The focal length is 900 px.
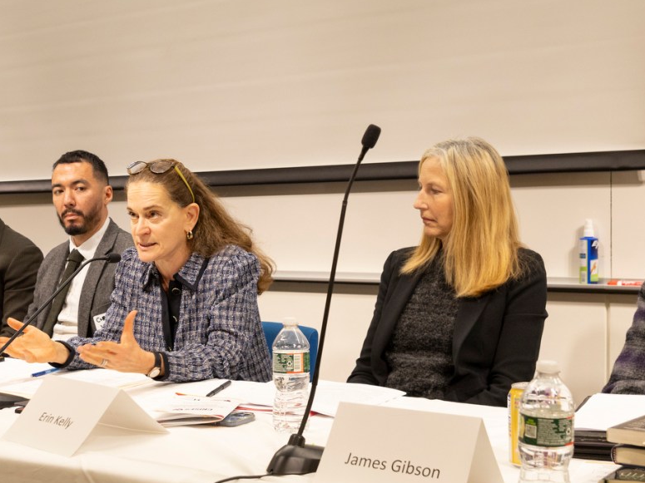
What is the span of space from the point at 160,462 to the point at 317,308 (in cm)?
228

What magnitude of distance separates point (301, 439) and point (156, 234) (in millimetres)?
1178

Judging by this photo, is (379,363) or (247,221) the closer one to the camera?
(379,363)

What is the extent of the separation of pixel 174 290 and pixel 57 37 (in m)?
2.31

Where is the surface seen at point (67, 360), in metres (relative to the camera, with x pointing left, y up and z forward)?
(0.63, -0.30, 2.20)

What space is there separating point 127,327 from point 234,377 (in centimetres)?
32

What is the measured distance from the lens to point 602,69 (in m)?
2.92

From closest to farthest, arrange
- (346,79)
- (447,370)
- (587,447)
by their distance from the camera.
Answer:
(587,447) → (447,370) → (346,79)

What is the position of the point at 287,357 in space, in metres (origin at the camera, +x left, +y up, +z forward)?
(0.06, -0.21, 1.59)

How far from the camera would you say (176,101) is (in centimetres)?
388

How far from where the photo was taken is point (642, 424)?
1079 mm

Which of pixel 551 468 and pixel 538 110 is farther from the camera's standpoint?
pixel 538 110

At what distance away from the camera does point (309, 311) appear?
360 cm

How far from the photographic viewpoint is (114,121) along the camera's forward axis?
4.08 meters

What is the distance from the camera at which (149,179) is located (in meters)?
2.39

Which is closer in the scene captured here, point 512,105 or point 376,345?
point 376,345

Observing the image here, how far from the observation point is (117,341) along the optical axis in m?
2.45

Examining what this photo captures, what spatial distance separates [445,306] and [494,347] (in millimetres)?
172

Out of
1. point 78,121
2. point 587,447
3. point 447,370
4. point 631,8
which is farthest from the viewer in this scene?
point 78,121

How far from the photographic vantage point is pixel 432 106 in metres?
3.25

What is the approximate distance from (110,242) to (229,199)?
29.6 inches

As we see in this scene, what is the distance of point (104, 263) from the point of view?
3.11 metres

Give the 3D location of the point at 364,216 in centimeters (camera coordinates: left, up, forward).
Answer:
(-16, 10, 345)
